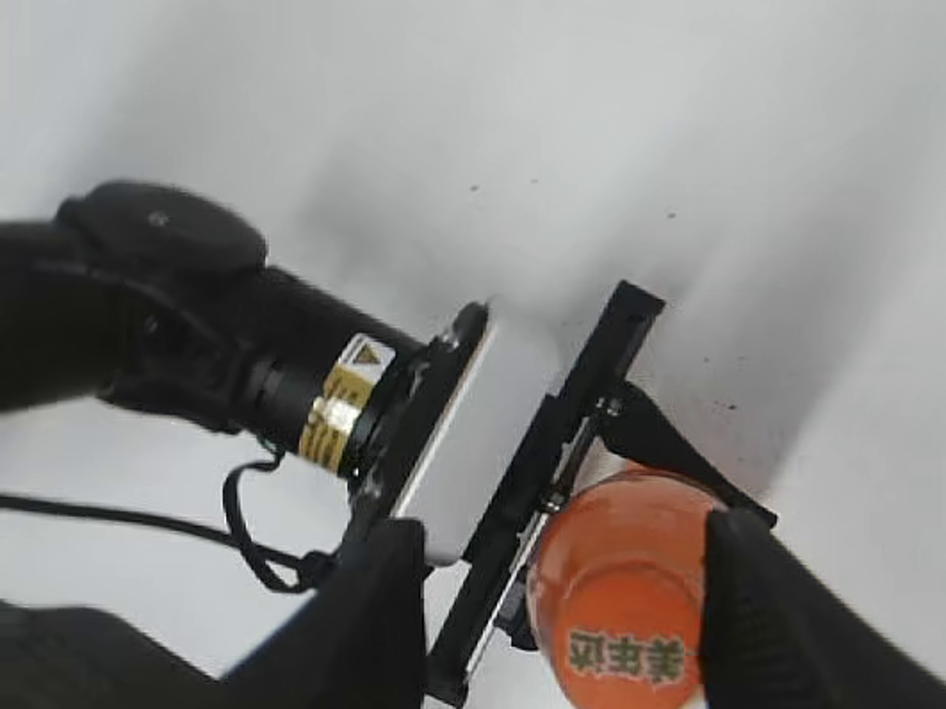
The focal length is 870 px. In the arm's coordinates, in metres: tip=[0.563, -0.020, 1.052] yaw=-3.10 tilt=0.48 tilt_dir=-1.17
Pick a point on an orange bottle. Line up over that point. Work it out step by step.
Orange bottle: pixel (615, 583)
Spot straight below the gripper: (612, 525)
Offset right in the picture: about 0.003 m
Offset up in the picture: about -0.007 m
Picture right, in the arm's axes = (cos(yaw), sin(yaw)) = (cos(-3.10), sin(-3.10)) = (-0.999, -0.042)
Picture up, in the arm's axes = (-sin(yaw), cos(yaw)) = (0.042, -0.999)
Move = offset right * picture right + offset up * picture up = 0.003 * (-0.999, -0.042) + (-0.007) * (0.042, -0.999) = (-0.003, 0.007) m
Target = tip + move = (0.563, -0.020) + (-0.003, 0.007) = (0.560, -0.013) m
Length of the move = sqrt((-0.003)^2 + 0.007^2) = 0.008 m
Lined up before moving (within 0.02 m)? 0.008 < 0.02, so yes
